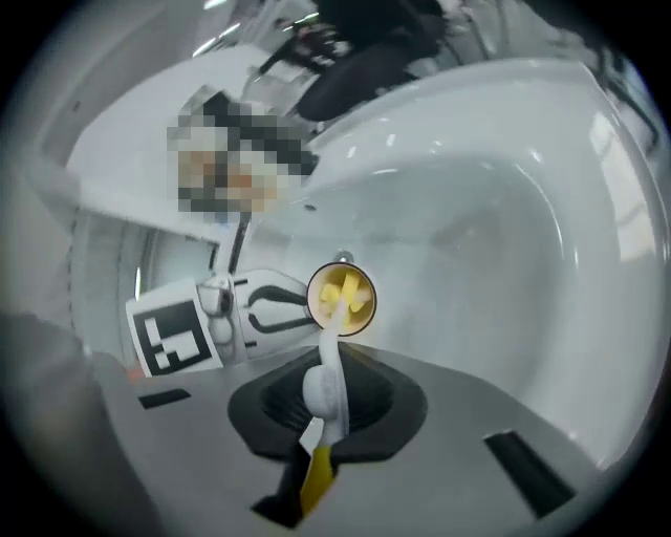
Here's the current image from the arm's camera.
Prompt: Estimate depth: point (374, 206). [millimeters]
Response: 197 mm

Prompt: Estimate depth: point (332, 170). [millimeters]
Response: 193 mm

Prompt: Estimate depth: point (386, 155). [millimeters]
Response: 138 mm

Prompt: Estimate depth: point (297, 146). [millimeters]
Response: 195 mm

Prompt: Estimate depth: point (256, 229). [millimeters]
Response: 434 mm

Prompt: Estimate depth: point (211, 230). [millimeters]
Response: 1454 mm

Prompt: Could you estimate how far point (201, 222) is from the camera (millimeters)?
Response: 1369 mm

